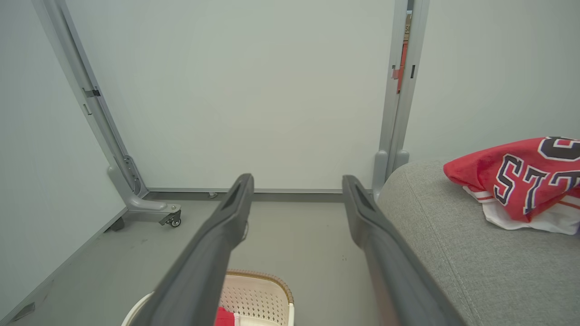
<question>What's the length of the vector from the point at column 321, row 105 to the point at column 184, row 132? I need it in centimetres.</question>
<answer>~49 cm</answer>
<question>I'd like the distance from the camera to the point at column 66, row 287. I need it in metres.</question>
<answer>~0.64 m</answer>
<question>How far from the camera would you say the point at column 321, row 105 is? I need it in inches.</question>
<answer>~27 in</answer>
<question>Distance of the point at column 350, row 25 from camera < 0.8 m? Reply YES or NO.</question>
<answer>YES</answer>
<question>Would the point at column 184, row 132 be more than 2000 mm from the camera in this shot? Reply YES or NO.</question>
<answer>NO</answer>
